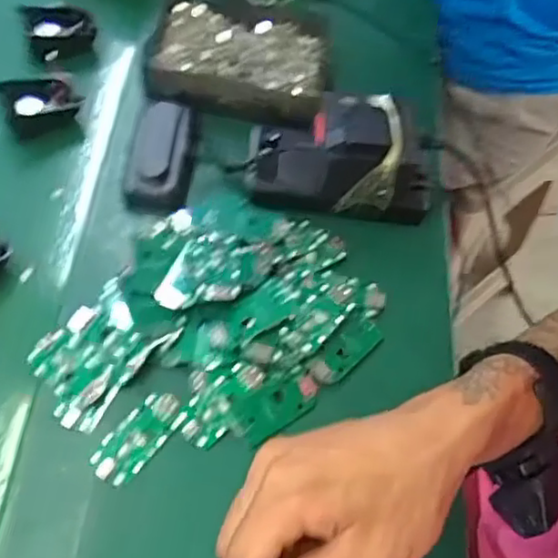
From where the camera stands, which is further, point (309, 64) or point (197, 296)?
point (309, 64)

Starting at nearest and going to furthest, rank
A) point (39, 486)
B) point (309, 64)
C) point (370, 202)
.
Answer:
point (39, 486), point (370, 202), point (309, 64)

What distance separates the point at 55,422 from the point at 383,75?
20.40 inches

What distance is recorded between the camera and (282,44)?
0.631 m

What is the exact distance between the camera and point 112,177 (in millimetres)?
556

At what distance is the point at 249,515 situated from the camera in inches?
10.98

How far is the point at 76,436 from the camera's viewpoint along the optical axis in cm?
43.6

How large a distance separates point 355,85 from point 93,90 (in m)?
0.295

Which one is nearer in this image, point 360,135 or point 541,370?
point 541,370

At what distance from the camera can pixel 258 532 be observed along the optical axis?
274mm

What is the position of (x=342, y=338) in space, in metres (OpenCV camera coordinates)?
(0.047, 0.044, 0.490)

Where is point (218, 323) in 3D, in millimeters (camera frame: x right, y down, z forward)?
(-43, 32, 477)

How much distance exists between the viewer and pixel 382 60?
721 mm

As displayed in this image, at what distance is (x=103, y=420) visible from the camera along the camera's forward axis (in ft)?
1.455

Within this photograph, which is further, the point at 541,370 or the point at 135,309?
the point at 135,309

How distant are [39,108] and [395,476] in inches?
17.70

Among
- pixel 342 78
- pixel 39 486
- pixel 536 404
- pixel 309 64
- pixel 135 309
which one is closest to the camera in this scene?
pixel 536 404

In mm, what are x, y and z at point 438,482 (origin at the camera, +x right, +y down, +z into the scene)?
(70, 89, 286)

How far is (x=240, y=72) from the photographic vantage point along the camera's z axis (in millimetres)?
623

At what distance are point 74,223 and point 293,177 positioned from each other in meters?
0.180

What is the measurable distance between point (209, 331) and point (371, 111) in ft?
0.694

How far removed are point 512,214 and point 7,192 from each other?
73.9cm

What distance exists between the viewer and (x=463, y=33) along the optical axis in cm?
73.4
